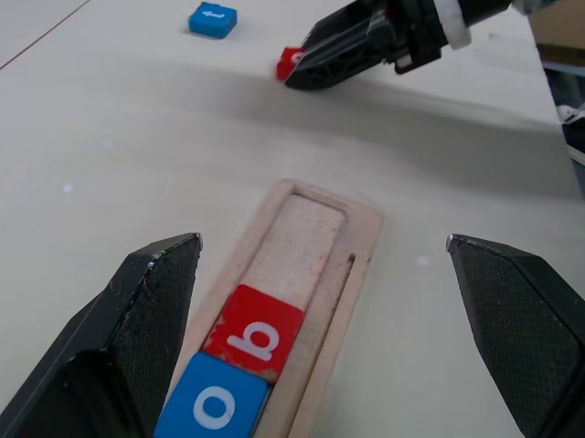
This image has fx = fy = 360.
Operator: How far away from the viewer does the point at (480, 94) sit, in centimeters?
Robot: 26.8
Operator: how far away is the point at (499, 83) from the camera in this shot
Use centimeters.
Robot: 28.0
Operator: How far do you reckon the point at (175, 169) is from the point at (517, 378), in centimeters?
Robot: 17.7
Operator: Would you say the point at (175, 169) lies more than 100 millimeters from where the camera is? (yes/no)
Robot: Yes.
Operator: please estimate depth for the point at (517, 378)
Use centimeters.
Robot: 7.2
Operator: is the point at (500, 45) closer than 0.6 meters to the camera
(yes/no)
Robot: Yes.
